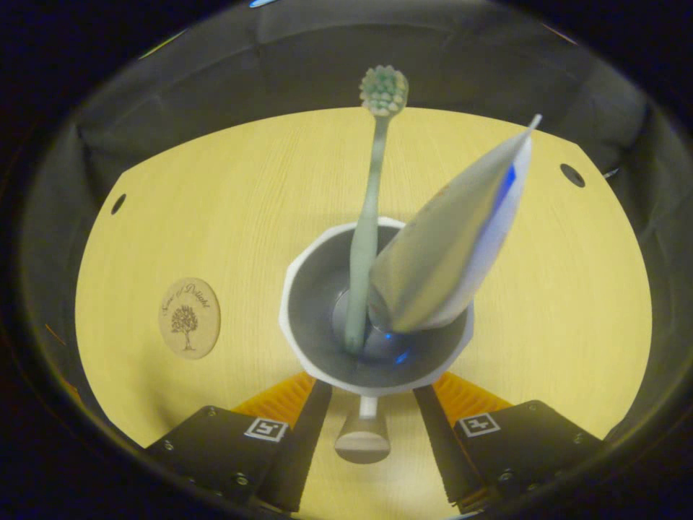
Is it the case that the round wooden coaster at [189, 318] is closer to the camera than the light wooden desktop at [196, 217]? yep
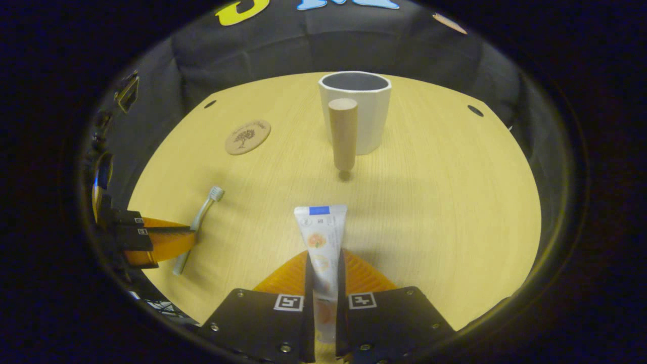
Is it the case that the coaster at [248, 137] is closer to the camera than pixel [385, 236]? nope
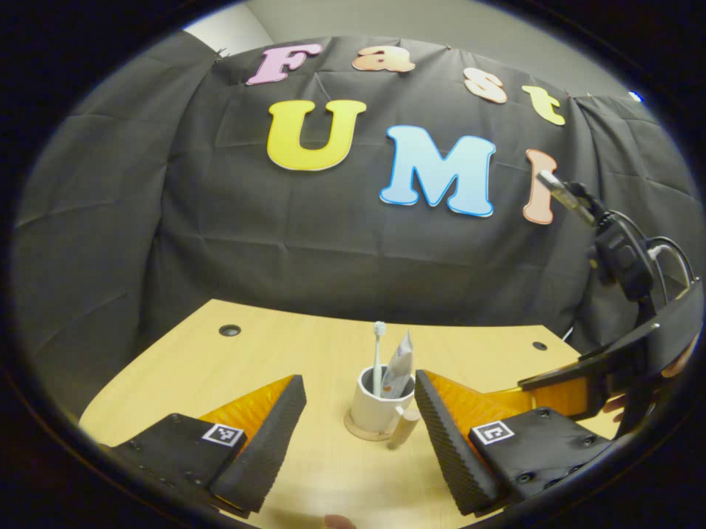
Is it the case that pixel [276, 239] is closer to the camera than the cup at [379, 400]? nope
